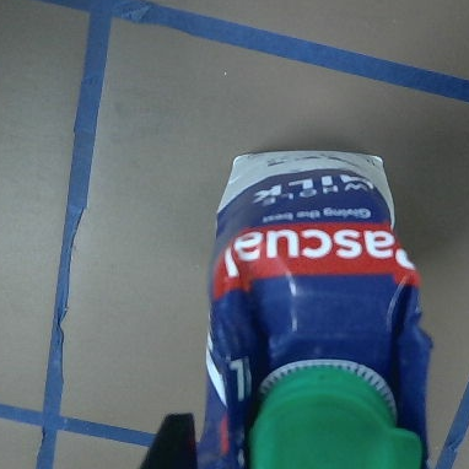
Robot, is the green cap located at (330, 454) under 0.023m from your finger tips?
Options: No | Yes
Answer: No
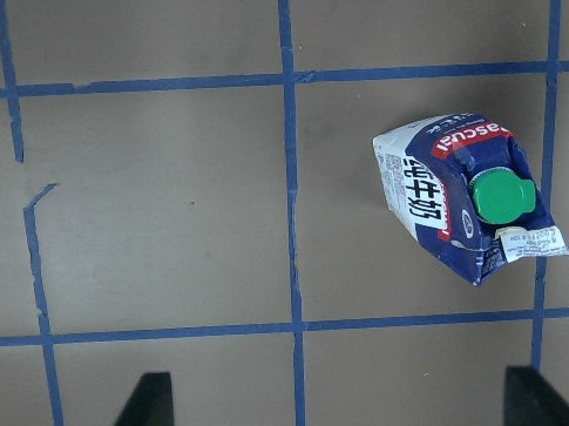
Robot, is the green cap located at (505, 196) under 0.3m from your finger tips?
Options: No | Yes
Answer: Yes
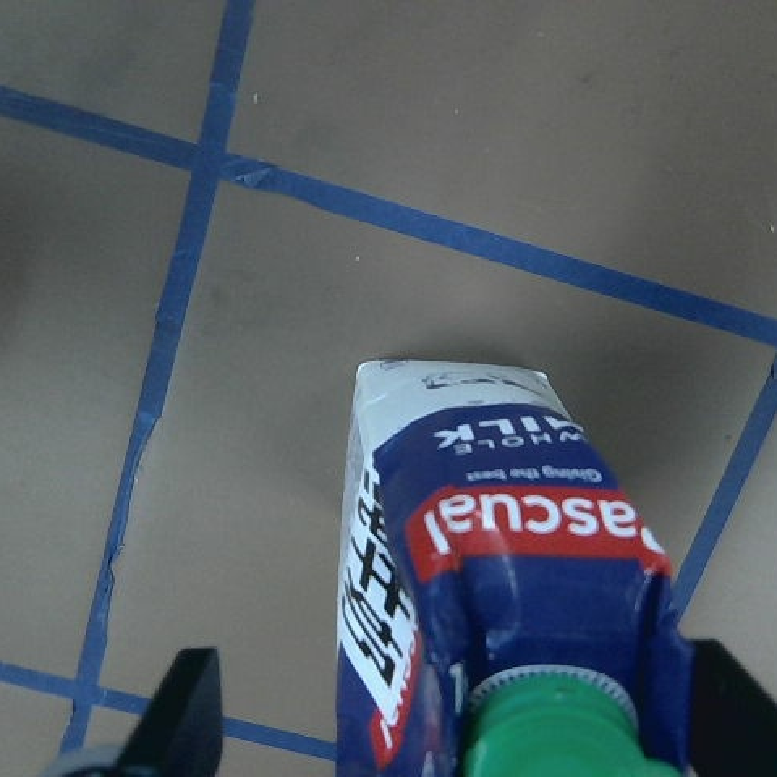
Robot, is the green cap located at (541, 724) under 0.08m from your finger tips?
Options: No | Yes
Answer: Yes
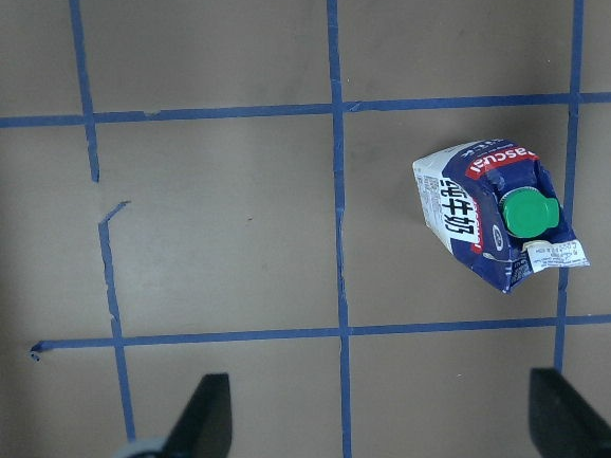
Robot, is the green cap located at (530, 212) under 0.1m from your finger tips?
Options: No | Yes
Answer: No
